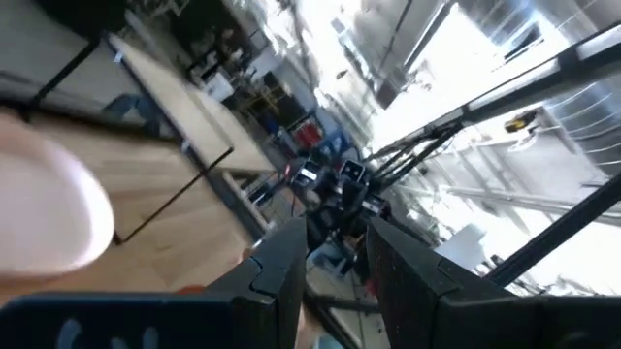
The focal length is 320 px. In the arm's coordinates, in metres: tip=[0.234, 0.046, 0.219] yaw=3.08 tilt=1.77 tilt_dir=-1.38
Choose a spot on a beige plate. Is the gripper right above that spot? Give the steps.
Beige plate: at (56, 218)
Spot straight below the gripper: below the image
Error right in the image: about -0.153 m
Error up in the image: about 0.207 m
Image right, in the arm's axes = (cos(yaw), sin(yaw)) = (cos(3.08), sin(3.08)) = (-0.998, 0.062)
Image up, in the arm's axes = (-sin(yaw), cos(yaw)) = (-0.062, -0.998)
Move = error right * image right + error up * image up = -0.153 * (-0.998, 0.062) + 0.207 * (-0.062, -0.998) = (0.140, -0.216) m
New position = tip + move = (0.234, 0.046) + (0.140, -0.216) = (0.374, -0.170) m
Distance to move = sqrt(0.140^2 + (-0.216)^2) = 0.257 m
Lined up (within 0.02 m)? 0.257 >= 0.02, so no
